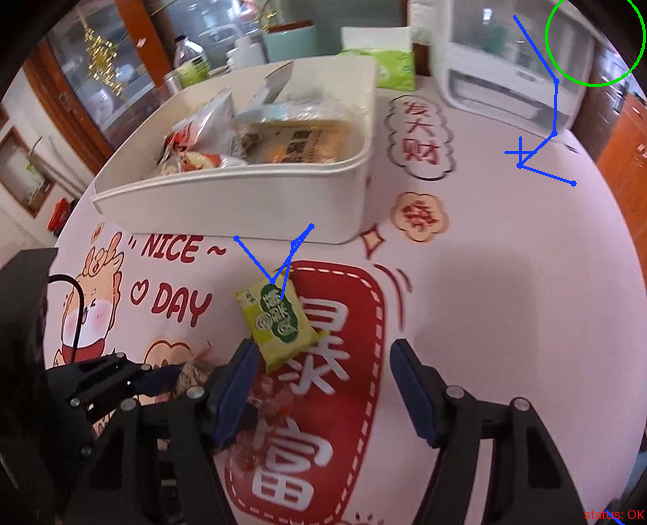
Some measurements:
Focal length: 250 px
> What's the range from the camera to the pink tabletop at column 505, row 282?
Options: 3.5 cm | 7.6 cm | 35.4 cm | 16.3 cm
16.3 cm
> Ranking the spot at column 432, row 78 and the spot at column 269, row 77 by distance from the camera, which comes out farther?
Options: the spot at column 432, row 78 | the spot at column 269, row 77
the spot at column 432, row 78
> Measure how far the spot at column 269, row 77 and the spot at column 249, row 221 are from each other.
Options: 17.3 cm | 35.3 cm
17.3 cm
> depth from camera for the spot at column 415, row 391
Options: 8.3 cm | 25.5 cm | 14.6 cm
8.3 cm
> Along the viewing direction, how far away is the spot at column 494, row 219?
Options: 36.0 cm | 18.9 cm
18.9 cm
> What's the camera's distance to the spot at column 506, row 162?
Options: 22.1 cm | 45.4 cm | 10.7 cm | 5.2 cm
22.1 cm
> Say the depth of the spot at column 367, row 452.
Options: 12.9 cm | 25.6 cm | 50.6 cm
12.9 cm
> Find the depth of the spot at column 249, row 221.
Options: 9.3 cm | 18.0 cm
18.0 cm
